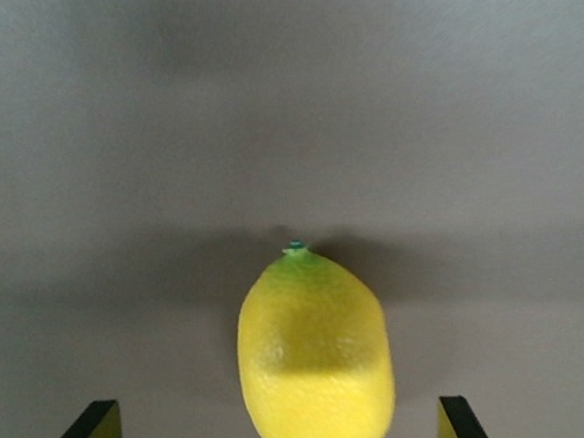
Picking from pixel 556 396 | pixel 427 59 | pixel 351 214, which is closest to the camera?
pixel 427 59

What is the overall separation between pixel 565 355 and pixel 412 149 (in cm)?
12.2

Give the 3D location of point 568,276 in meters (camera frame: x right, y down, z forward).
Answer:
(0.118, 0.024, 0.224)

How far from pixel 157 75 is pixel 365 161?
8.8cm

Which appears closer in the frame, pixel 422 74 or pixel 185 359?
pixel 422 74

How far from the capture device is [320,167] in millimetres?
217

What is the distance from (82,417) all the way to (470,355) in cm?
17.3

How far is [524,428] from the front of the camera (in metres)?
0.259

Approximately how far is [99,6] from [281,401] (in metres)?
0.159

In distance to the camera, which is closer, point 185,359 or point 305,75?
point 305,75

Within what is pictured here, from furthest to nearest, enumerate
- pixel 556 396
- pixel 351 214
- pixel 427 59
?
1. pixel 556 396
2. pixel 351 214
3. pixel 427 59

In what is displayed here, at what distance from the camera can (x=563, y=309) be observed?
0.230 m

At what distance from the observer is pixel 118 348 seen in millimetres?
267

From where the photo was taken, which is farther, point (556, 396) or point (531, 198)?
point (556, 396)

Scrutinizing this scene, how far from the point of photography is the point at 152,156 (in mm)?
224

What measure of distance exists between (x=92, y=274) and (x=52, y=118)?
7.3 centimetres

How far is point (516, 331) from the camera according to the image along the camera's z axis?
0.237 meters

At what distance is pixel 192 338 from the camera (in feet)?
0.851

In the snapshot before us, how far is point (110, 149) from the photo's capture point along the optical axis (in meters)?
0.224

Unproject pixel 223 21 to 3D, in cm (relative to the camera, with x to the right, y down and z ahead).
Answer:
(-2.5, -7.3, 19.8)

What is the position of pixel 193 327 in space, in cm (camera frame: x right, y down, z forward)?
(-4.6, 5.1, 25.7)

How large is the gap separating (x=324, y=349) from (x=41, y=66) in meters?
0.154

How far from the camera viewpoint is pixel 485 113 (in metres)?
0.200
